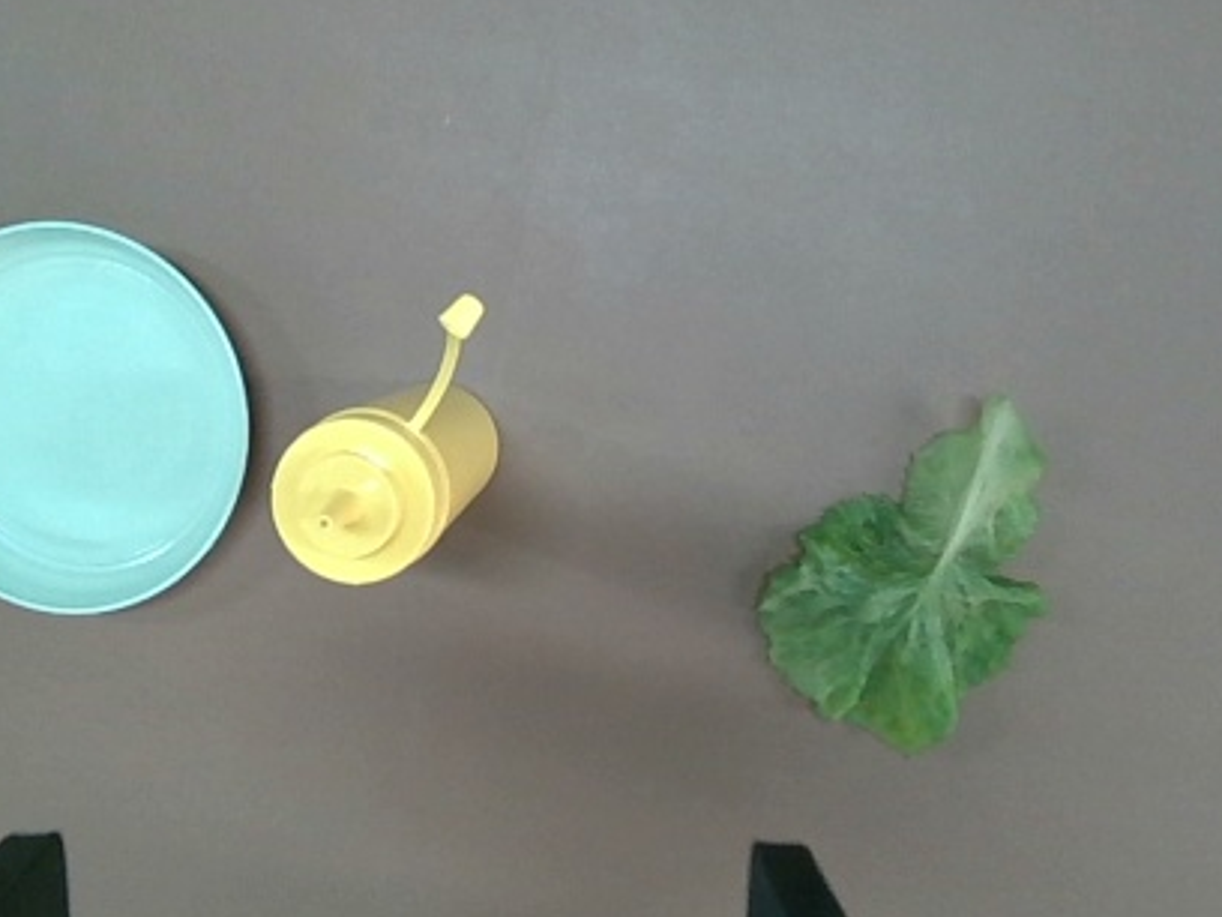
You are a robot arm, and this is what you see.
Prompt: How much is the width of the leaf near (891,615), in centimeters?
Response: about 10.2 cm

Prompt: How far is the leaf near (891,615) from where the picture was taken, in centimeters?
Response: about 54.3 cm

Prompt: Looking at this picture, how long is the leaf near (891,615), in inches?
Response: about 6.4 in

